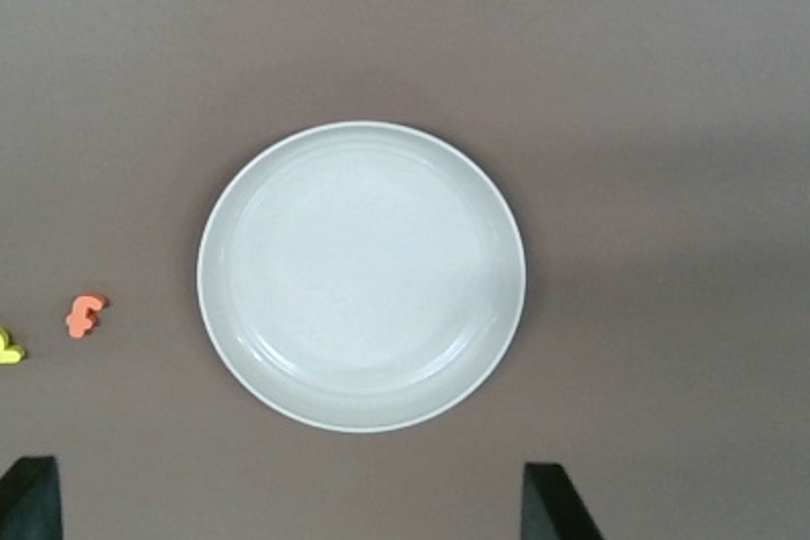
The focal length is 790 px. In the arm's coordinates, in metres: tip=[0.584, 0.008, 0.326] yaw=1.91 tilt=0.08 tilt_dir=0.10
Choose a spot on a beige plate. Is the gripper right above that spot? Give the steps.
Beige plate: at (362, 275)
Spot straight below the gripper: (336, 189)
Error right in the picture ≈ 0.015 m
Error up in the picture ≈ -0.055 m
Picture right, in the arm's axes = (cos(yaw), sin(yaw)) = (cos(1.91), sin(1.91)) = (-0.333, 0.943)
Picture up, in the arm's axes = (-sin(yaw), cos(yaw)) = (-0.943, -0.333)
Move = error right × picture right + error up × picture up = 0.015 × (-0.333, 0.943) + (-0.055) × (-0.943, -0.333) = (0.047, 0.032) m
New position = tip + move = (0.584, 0.008) + (0.047, 0.032) = (0.631, 0.040) m
Distance to move = √(0.047² + 0.032²) = 0.057 m
Lined up (within 0.02 m)? 0.057 ≥ 0.02, so no
